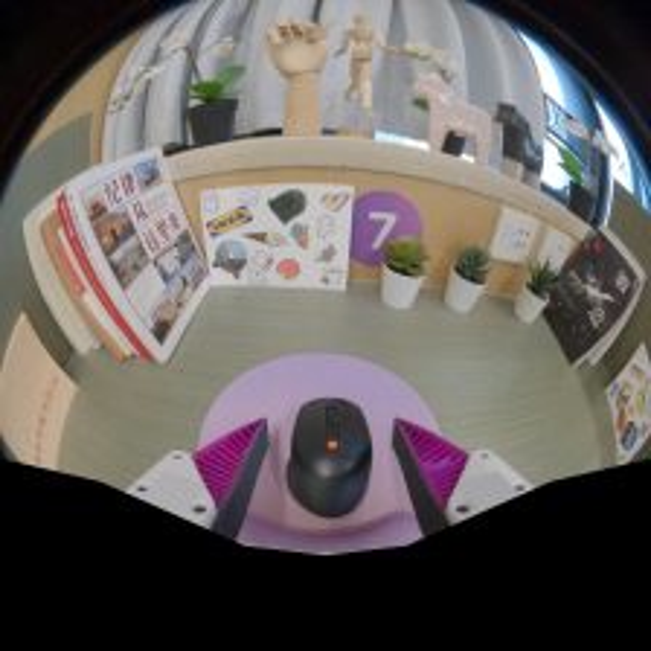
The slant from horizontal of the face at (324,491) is 44°.
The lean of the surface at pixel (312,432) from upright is 68°.
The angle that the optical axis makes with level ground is 46°.
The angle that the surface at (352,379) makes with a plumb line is 90°.
